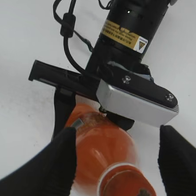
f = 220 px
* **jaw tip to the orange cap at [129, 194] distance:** 2.6 centimetres
